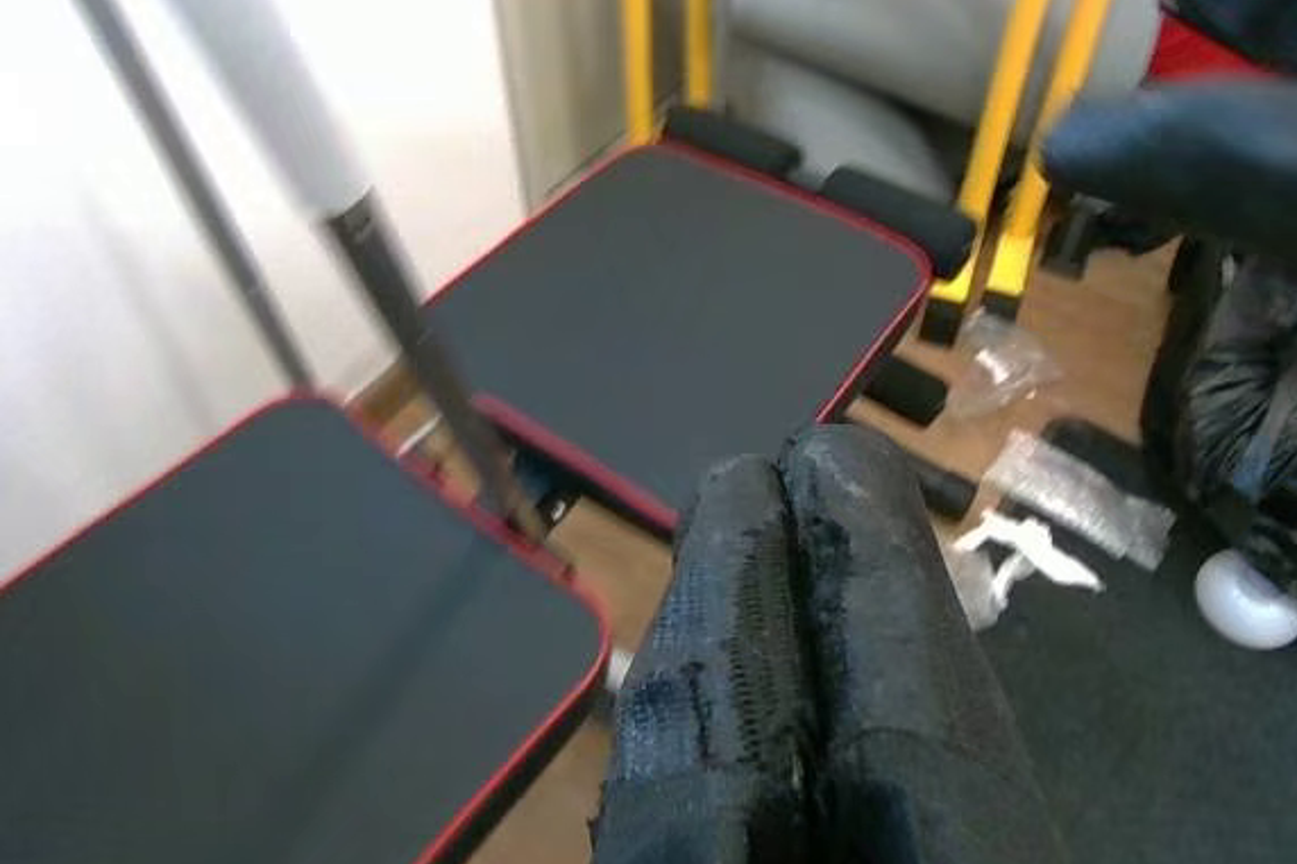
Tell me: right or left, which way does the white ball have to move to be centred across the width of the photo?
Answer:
left
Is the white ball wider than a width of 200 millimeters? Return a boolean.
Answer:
false
